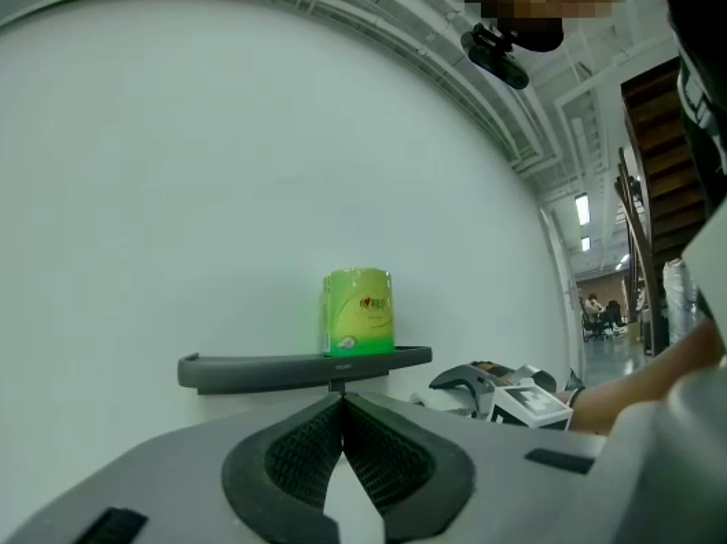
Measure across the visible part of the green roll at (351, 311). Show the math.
Real span ≈ 8.5 cm
Opposite edges: (322, 311), (392, 311)
Apparent span = 392 - 322 = 70 px
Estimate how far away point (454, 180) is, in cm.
62.4
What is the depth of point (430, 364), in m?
0.386
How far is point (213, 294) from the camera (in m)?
0.232
